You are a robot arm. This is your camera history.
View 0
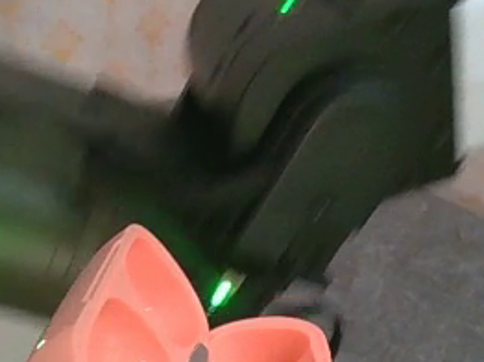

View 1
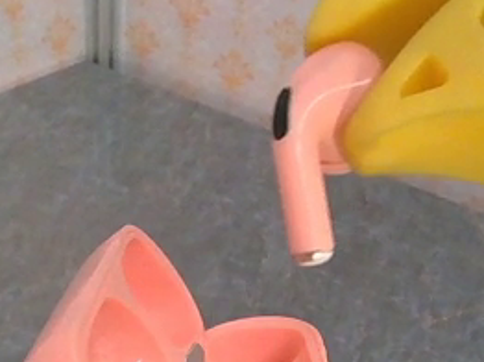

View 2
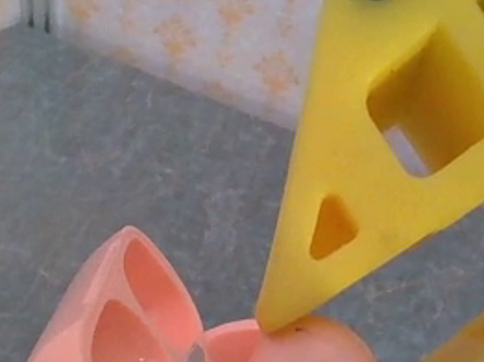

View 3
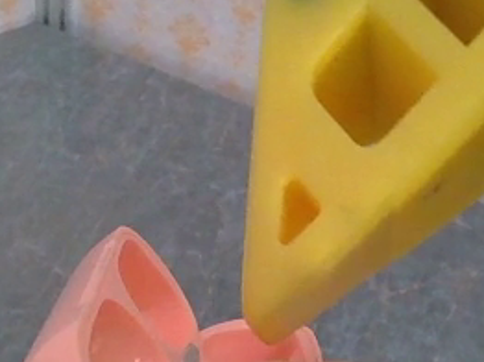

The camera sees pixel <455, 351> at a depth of 560 mm.
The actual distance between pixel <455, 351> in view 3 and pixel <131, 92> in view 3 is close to 467 mm.
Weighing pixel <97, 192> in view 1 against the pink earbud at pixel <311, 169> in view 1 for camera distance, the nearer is the pink earbud at pixel <311, 169> in view 1.
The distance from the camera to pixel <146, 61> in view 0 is 986 mm.
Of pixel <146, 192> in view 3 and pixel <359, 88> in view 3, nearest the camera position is pixel <359, 88> in view 3.
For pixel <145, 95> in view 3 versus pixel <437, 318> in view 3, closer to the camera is pixel <437, 318> in view 3.
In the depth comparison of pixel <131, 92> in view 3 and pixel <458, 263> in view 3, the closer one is pixel <458, 263> in view 3.
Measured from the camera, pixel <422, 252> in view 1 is 696 mm away.
